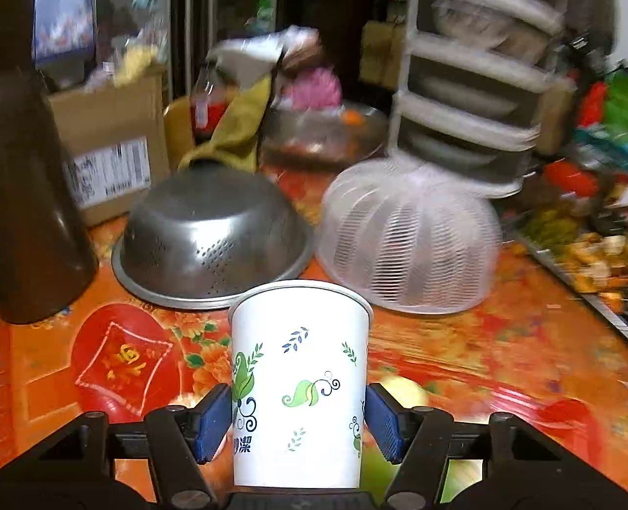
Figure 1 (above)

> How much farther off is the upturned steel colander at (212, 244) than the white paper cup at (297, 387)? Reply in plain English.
How much farther the upturned steel colander at (212, 244) is than the white paper cup at (297, 387) from the camera: 24.4 cm.
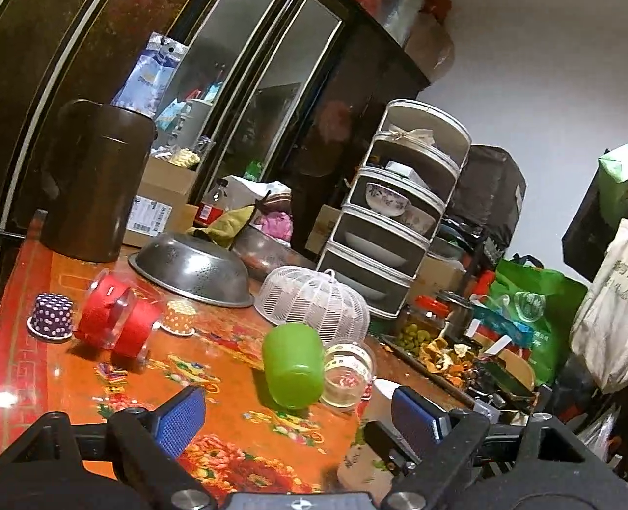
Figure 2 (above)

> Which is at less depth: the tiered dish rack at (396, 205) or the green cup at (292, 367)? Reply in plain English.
Between the tiered dish rack at (396, 205) and the green cup at (292, 367), the one closer to the camera is the green cup.
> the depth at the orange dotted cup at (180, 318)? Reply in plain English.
The distance from the camera to the orange dotted cup at (180, 318) is 41.1 cm.
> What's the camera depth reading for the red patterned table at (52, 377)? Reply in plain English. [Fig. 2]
Looking through the camera, the red patterned table at (52, 377) is about 22.6 cm away.
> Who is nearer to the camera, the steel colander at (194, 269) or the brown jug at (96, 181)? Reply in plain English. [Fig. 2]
Out of the steel colander at (194, 269) and the brown jug at (96, 181), closest to the camera is the brown jug.
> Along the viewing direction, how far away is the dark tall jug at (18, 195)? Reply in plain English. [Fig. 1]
The camera is separated from the dark tall jug at (18, 195) by 26.5 cm.
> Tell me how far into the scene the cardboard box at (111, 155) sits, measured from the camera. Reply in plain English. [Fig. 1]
The cardboard box at (111, 155) appears at a camera distance of 43.4 cm.
